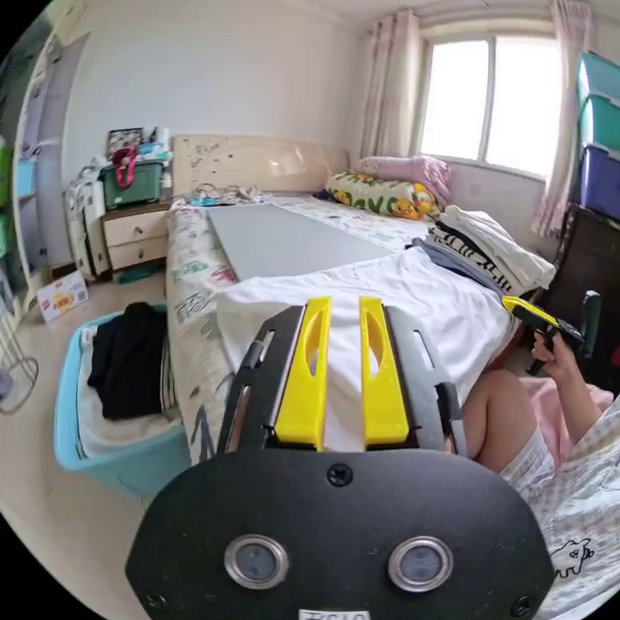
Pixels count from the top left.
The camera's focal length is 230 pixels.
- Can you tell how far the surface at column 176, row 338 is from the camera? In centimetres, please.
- 41.5 cm
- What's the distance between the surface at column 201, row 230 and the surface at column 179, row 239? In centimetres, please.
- 13.8 cm
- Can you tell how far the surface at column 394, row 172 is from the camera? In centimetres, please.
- 194.2 cm
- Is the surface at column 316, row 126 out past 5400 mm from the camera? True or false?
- false
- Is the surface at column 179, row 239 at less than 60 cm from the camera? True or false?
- false
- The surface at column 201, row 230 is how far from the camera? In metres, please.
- 1.109 m
